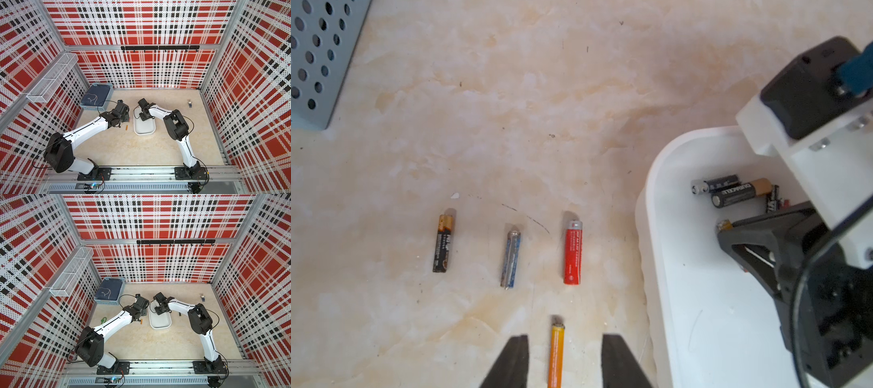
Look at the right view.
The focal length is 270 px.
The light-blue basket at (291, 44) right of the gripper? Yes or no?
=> no
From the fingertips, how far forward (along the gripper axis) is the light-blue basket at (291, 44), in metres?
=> about 0.160 m
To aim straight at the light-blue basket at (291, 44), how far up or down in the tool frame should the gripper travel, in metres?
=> up by 0.093 m
